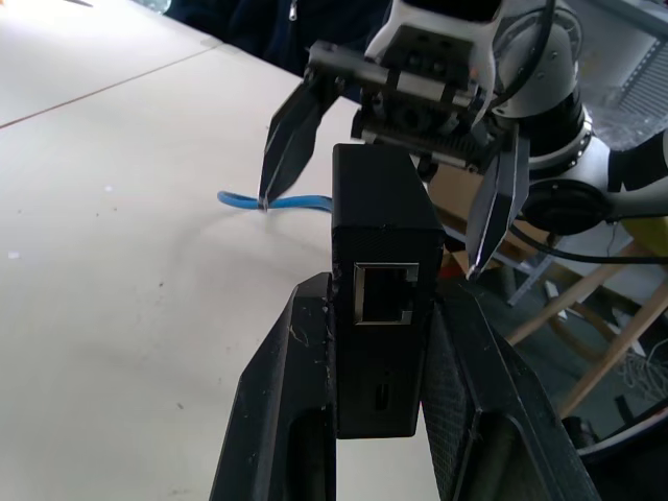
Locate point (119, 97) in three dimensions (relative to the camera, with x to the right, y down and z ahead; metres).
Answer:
(-0.227, -0.164, 0.430)

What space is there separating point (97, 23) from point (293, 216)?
44.4 centimetres

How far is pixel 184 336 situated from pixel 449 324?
0.678 feet

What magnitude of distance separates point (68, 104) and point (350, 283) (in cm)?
42.2

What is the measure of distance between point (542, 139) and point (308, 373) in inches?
11.18

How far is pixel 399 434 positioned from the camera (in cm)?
9.5

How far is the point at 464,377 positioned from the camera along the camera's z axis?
0.063 metres

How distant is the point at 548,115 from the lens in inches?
10.59

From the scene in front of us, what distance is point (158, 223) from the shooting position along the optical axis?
0.309m

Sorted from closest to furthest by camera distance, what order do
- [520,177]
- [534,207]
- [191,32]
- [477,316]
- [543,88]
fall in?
1. [477,316]
2. [520,177]
3. [543,88]
4. [534,207]
5. [191,32]

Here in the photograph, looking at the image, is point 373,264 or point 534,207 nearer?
point 373,264

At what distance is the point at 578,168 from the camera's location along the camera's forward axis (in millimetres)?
303

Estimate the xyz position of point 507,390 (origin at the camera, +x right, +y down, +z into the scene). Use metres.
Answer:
(0.026, 0.021, 0.061)

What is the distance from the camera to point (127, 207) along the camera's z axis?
0.310m

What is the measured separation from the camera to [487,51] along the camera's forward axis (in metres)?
0.167

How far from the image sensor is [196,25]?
2.392 feet

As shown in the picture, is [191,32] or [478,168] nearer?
[478,168]

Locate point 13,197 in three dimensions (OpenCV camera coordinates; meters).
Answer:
(-0.218, -0.037, 0.275)

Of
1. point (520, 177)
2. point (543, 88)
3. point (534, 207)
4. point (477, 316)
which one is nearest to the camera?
point (477, 316)

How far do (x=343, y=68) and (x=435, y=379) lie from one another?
13.0 centimetres

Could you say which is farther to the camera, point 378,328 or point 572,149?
point 572,149

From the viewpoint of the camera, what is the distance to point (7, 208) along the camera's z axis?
26.7cm

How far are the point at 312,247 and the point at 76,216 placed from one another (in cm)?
17.7
